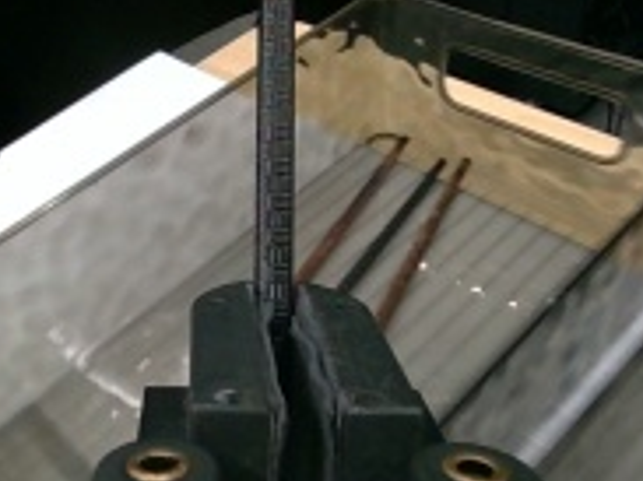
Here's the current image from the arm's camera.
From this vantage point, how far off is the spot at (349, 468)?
0.07m
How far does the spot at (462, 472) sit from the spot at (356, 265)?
0.26m
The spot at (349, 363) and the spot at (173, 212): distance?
0.24m
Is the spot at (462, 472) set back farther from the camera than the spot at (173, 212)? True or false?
False
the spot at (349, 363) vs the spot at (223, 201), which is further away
The spot at (223, 201)
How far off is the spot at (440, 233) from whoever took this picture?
0.34m
